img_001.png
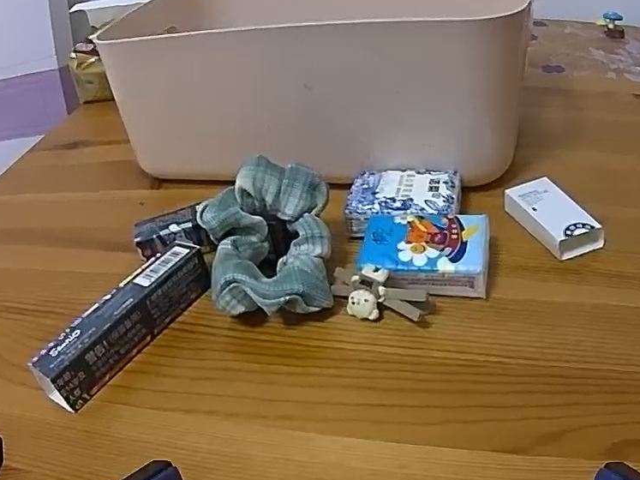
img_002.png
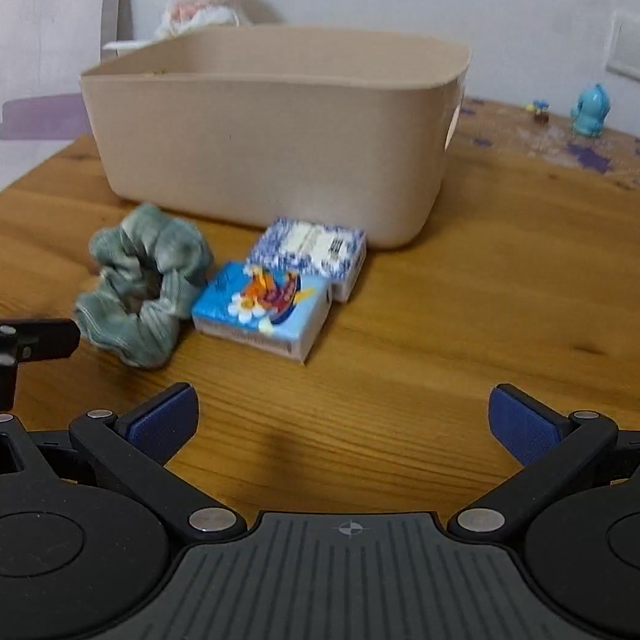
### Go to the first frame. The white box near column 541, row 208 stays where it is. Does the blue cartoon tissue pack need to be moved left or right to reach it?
right

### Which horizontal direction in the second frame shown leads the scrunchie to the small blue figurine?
right

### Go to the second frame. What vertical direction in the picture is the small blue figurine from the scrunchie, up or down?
up

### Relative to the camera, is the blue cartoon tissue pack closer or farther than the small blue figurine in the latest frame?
closer

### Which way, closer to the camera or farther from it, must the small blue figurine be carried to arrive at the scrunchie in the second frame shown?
closer

